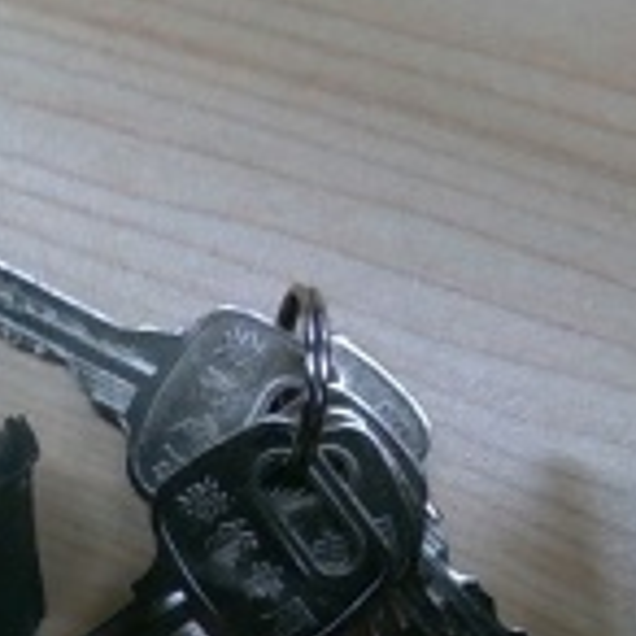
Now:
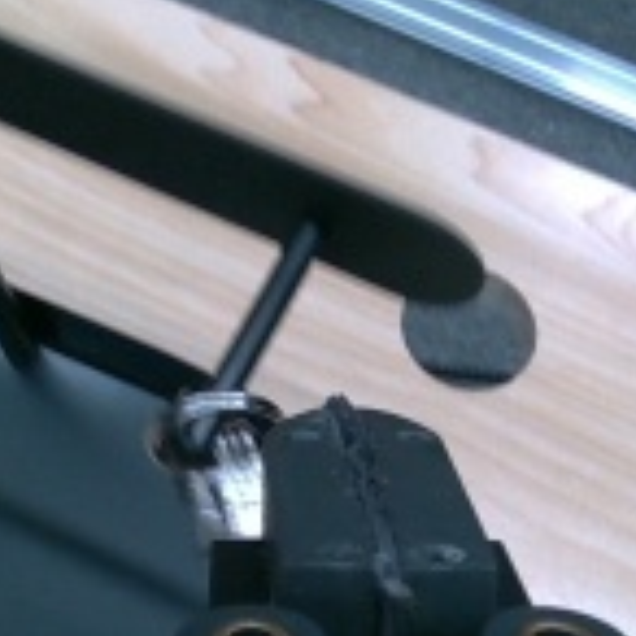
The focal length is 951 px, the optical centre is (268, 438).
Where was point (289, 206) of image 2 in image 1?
moved
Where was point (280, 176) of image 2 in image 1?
moved
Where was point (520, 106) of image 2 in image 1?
out of view
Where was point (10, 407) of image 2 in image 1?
out of view
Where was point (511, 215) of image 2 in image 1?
out of view
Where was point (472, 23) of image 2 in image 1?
out of view
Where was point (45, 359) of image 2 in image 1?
out of view
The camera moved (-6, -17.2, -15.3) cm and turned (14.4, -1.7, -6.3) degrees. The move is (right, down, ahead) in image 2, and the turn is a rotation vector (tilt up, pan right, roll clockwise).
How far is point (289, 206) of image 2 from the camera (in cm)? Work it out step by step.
In image 1: it moved, so can't triangulate
Depth by eye ≈ 13.8 cm
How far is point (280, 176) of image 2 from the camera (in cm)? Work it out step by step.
In image 1: it moved, so can't triangulate
Depth by eye ≈ 13.2 cm
